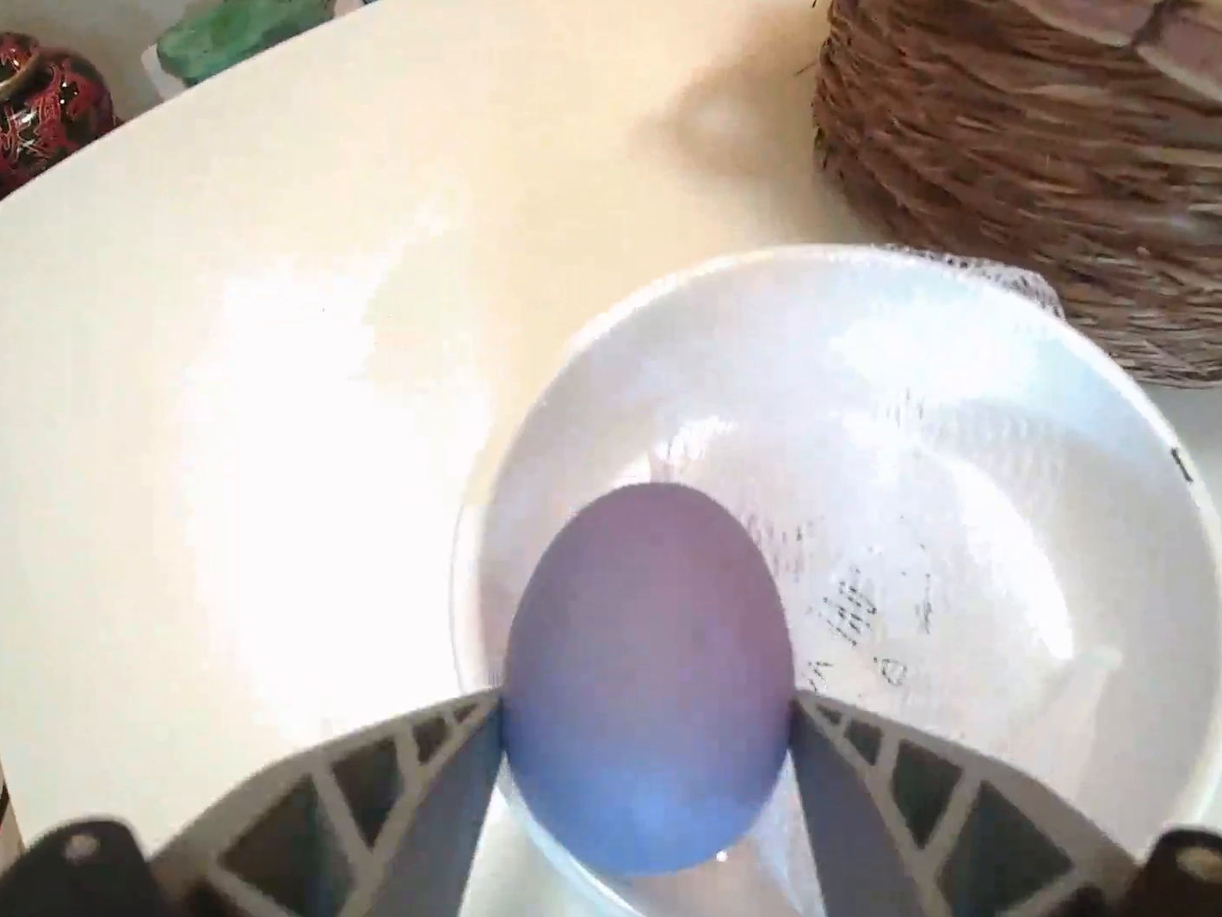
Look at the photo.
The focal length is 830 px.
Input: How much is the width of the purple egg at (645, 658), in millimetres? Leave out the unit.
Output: 43
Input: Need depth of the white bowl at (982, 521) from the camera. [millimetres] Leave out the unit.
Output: 175
